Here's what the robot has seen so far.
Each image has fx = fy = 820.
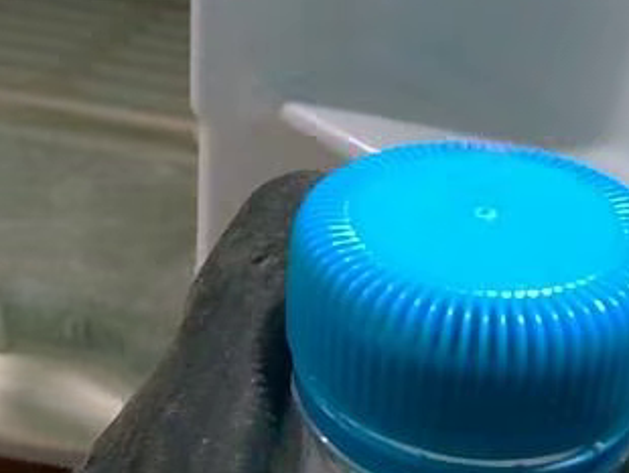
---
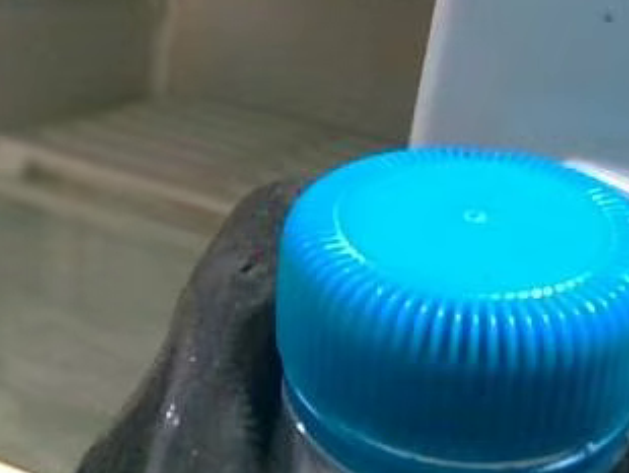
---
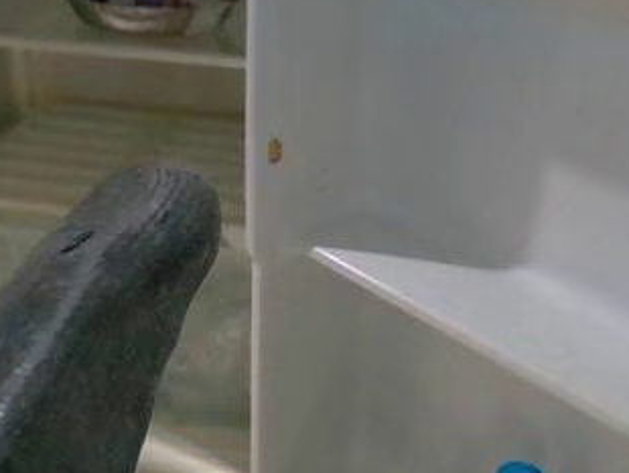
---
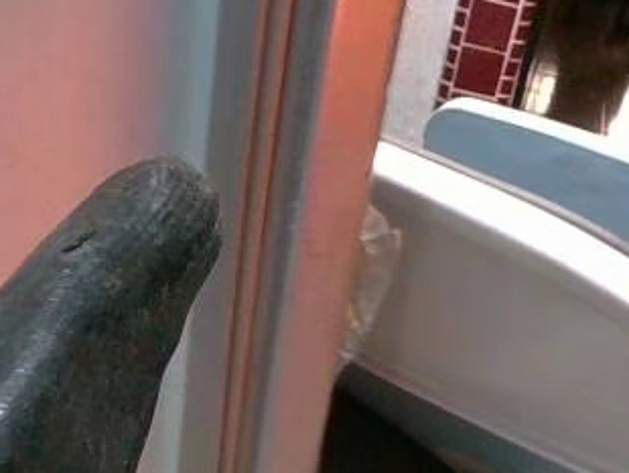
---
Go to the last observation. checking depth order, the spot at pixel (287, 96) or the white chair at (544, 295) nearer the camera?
The spot at pixel (287, 96).
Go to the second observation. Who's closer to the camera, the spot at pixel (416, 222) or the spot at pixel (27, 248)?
The spot at pixel (416, 222).
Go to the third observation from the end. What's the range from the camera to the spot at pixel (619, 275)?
Roughly 6.1 cm.
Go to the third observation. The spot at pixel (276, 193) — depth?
Roughly 46.2 cm.
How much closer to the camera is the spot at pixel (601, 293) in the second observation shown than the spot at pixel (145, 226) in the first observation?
57.0 cm.
